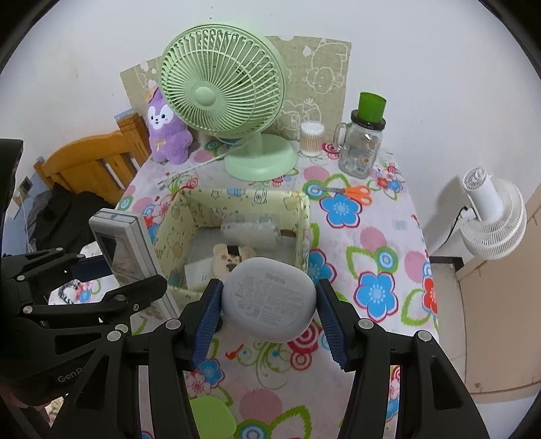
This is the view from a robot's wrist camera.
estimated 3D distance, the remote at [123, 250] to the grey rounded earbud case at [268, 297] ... 100 mm
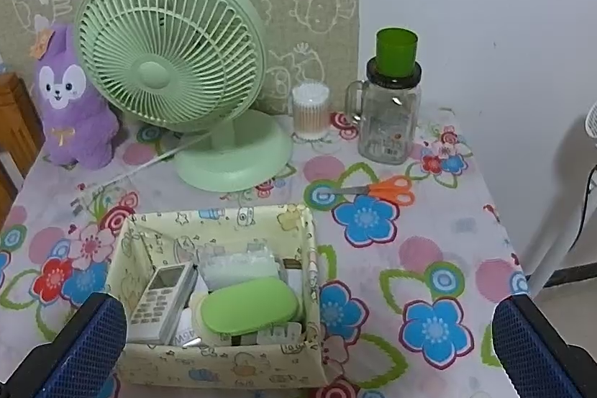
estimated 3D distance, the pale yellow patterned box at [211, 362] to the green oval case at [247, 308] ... 76 mm
